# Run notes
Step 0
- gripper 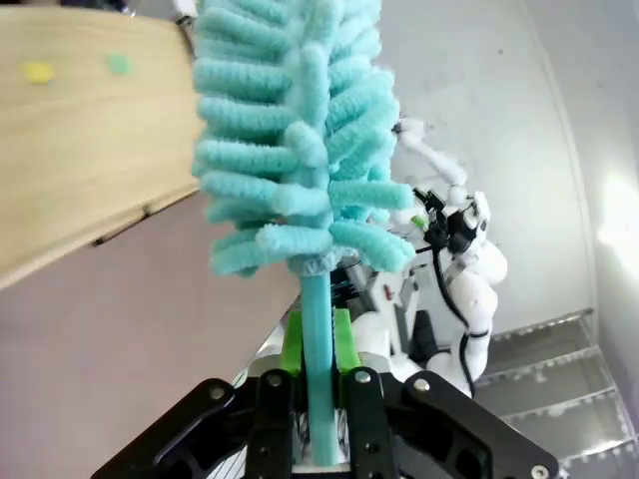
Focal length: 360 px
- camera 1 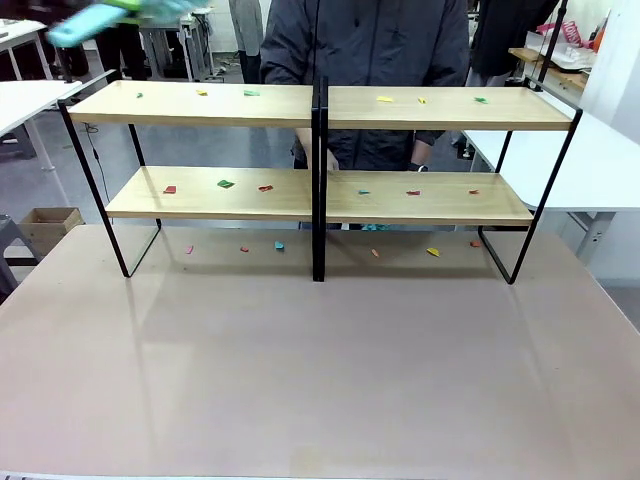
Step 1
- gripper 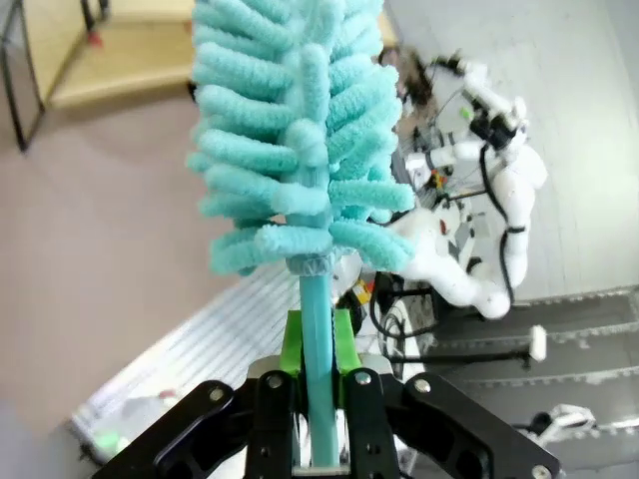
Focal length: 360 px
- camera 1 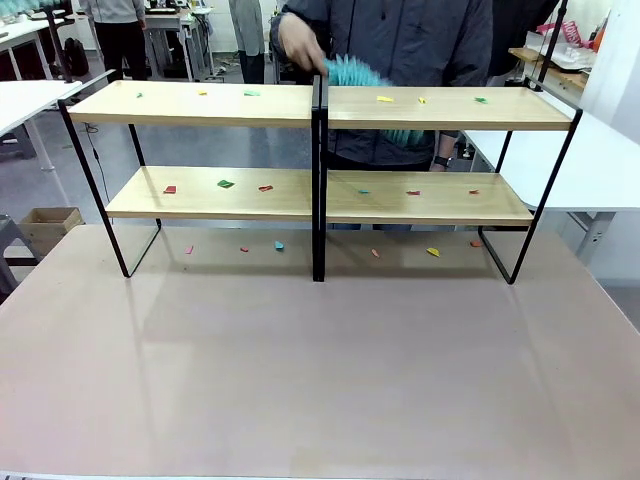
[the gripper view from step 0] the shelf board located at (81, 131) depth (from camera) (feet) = 0.7
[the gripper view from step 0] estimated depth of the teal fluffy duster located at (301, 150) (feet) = 0.3
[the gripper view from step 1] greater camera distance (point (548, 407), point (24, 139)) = point (548, 407)
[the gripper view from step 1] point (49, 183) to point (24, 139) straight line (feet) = 0.3
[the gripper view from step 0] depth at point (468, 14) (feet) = 8.6
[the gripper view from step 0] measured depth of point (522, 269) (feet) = 11.3
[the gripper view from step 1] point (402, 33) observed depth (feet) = 10.1
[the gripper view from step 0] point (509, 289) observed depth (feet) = 11.7
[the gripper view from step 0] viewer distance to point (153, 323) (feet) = 2.0
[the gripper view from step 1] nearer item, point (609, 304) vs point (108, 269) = point (108, 269)
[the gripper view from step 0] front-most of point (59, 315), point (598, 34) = point (59, 315)
